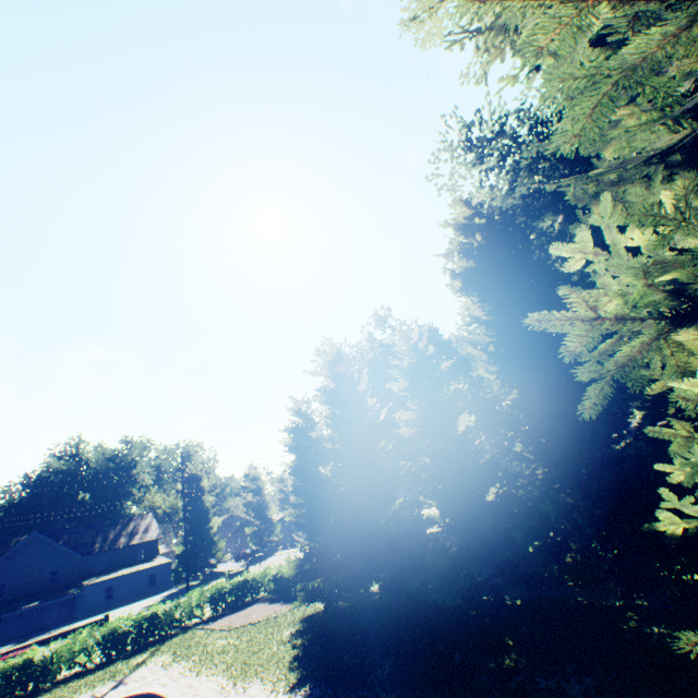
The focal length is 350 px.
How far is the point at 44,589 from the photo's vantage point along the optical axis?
145 ft

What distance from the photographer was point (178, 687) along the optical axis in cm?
1391

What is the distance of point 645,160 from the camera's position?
5.90 m

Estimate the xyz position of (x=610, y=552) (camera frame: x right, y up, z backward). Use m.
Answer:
(7.93, -6.17, -10.59)

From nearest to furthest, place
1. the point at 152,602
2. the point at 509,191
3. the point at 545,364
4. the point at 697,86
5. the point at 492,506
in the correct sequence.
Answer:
the point at 697,86
the point at 545,364
the point at 492,506
the point at 509,191
the point at 152,602

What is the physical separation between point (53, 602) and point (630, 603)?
6201 centimetres

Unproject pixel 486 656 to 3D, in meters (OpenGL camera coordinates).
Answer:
(4.09, -9.10, -10.34)

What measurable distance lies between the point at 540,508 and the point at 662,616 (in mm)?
4267

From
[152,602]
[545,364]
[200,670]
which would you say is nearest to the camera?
[545,364]

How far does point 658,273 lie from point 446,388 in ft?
45.0

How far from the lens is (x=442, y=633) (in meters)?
12.6

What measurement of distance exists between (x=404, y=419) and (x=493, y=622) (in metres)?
7.95

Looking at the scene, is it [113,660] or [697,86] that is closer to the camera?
[697,86]

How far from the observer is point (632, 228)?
17.0 feet

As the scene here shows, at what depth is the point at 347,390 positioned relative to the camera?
19.8 m

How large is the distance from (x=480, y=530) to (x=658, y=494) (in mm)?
5730

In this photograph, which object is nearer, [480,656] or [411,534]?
[480,656]

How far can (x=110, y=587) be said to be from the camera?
4512cm

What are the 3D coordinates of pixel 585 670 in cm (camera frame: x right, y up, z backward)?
(577, -784, -852)

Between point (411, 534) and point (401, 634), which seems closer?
point (401, 634)

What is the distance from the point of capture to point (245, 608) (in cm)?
2480

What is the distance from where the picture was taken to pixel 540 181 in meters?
20.9

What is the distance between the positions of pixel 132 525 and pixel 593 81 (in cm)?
7125
